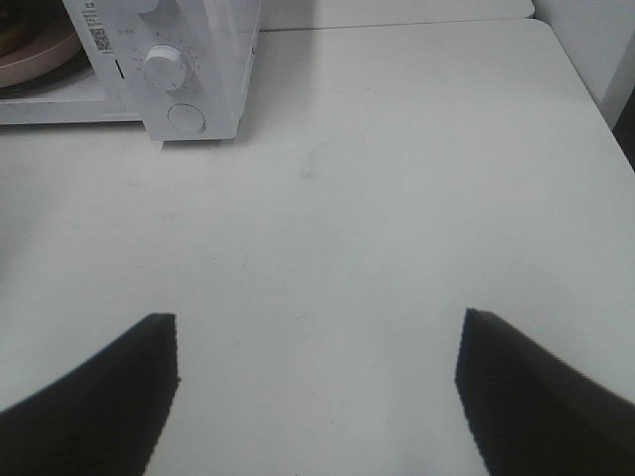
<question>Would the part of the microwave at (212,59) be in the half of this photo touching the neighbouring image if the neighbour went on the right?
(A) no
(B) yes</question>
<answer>A</answer>
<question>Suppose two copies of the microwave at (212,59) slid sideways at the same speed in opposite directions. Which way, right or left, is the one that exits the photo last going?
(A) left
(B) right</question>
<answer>B</answer>
